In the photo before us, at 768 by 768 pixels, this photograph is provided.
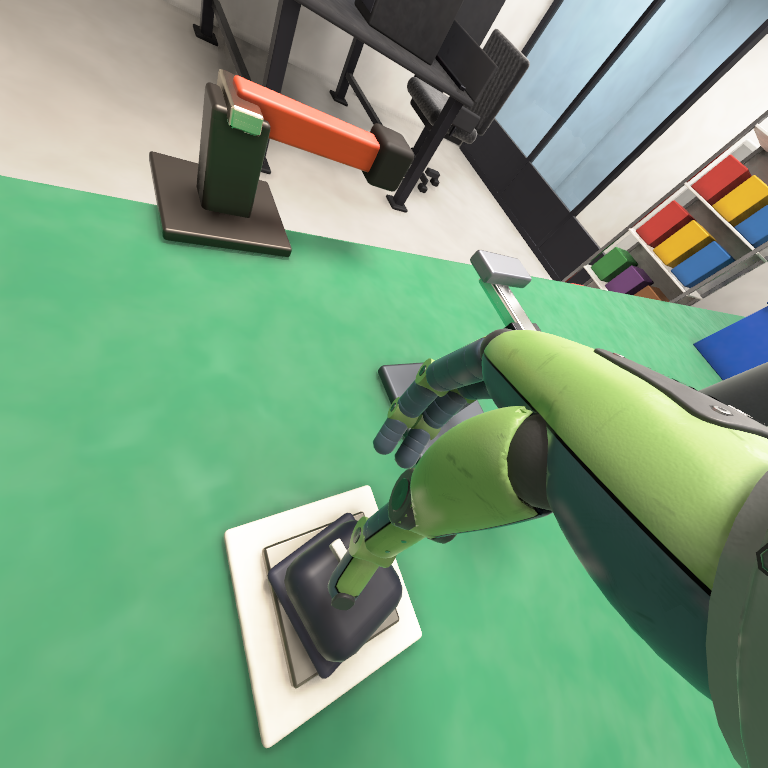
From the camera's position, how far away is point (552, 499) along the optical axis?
67 mm

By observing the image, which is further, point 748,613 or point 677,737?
point 677,737

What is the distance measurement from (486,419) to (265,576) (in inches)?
6.98

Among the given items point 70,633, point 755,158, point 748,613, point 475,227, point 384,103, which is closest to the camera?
point 748,613

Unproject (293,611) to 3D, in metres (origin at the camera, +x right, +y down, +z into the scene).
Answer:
(-0.048, 0.122, 0.180)

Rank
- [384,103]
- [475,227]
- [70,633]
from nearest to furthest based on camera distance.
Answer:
[70,633] → [475,227] → [384,103]

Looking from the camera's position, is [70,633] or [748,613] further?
[70,633]

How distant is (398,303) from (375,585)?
30.5 cm

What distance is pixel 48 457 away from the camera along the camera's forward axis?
0.18 meters

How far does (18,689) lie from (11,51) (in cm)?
244.4

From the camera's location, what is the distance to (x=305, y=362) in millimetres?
296

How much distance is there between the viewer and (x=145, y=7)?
2.13 metres

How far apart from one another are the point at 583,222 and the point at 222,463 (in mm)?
6295

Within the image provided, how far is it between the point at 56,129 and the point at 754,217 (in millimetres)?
3370

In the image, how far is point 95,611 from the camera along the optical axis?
0.16 metres

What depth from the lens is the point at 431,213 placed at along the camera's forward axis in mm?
2696

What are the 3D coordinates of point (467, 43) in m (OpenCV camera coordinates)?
(0.480, -1.957, 1.937)

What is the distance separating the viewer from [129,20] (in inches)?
77.60

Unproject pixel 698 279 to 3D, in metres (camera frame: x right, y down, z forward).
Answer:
(1.936, -0.643, 2.075)

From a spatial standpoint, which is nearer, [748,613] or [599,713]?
[748,613]

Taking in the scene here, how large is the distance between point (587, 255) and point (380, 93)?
2.51 meters

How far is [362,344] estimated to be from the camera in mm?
342

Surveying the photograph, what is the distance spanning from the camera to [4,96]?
1291 mm
